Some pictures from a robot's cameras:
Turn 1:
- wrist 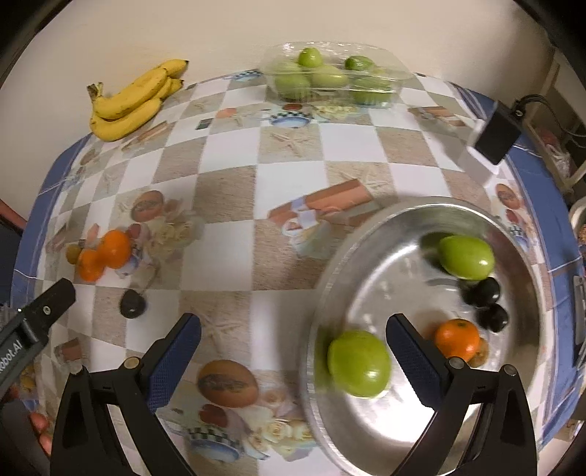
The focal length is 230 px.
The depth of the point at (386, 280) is 162 mm.
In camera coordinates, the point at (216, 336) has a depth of 161 mm.
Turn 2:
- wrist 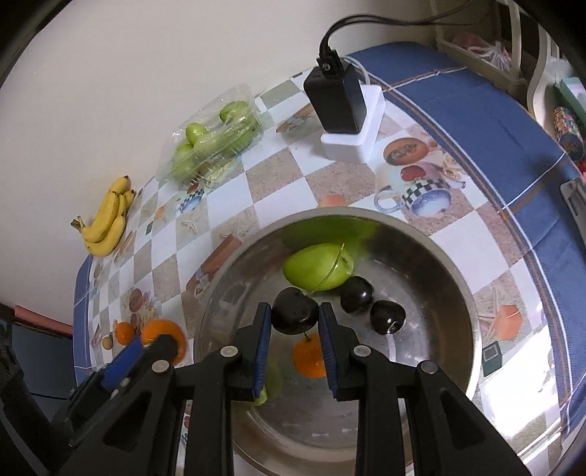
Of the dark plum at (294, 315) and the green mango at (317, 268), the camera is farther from the green mango.
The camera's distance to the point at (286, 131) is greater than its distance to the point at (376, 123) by 71 mm.
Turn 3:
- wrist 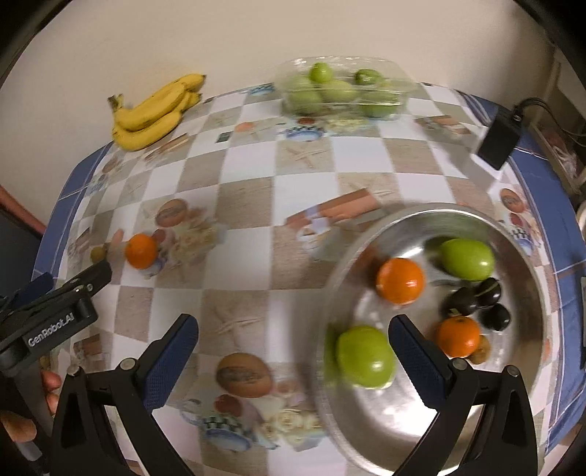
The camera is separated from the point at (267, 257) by 203 mm.
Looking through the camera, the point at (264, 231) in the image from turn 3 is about 213 mm away.
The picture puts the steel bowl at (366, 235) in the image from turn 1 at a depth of 145 mm.
